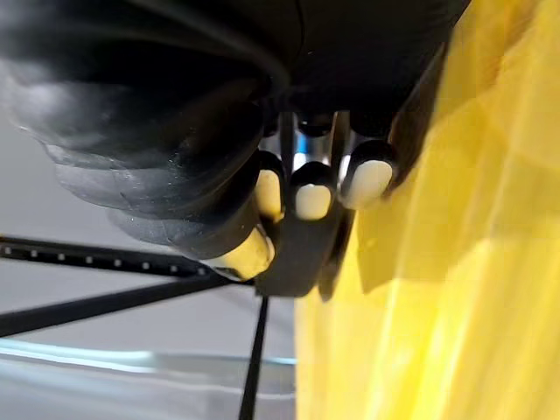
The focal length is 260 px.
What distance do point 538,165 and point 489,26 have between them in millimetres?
41

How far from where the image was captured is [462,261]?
0.088 metres

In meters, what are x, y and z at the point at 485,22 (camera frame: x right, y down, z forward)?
(0.059, -0.056, 0.073)

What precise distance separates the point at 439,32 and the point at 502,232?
57mm

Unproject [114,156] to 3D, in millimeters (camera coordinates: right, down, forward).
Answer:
(-29, -12, 48)

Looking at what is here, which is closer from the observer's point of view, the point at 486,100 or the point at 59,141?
the point at 59,141

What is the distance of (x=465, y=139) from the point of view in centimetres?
8.4

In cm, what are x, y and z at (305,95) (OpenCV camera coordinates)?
(0.9, -3.6, 7.7)

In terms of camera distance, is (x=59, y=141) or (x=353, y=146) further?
(x=353, y=146)

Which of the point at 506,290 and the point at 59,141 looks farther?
the point at 506,290

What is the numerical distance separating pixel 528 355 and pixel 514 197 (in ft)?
0.147

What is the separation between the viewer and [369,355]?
0.131 metres

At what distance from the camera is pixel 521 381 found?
7.6cm

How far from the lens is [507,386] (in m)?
0.078

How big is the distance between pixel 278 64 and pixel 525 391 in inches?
4.38

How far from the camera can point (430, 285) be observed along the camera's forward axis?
100 mm

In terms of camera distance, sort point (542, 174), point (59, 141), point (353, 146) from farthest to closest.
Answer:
point (353, 146), point (542, 174), point (59, 141)

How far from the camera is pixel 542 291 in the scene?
70 mm

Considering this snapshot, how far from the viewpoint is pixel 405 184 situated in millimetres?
100

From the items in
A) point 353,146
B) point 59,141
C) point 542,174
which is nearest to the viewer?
point 59,141

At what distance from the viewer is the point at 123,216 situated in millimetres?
65

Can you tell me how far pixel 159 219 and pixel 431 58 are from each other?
8.5cm

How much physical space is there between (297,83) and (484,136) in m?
0.059
